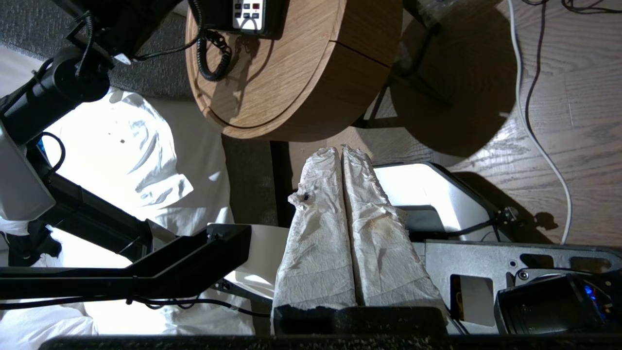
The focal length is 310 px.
[INFO] distance camera to the spot at pixel (404, 125): 97 centimeters
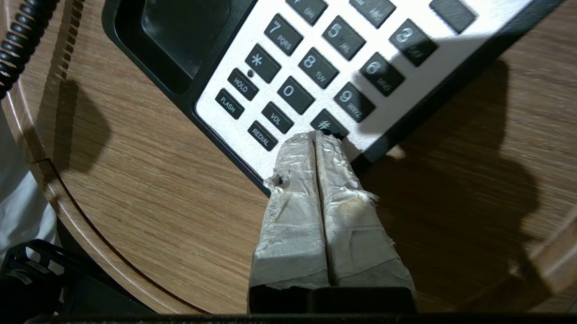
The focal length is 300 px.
[INFO] distance camera to the spot at pixel (13, 230): 56 centimeters
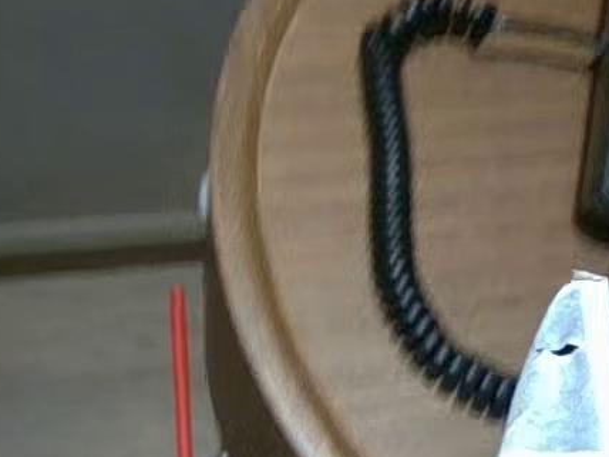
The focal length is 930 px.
[INFO] distance camera to the spot at pixel (394, 275): 34 centimeters
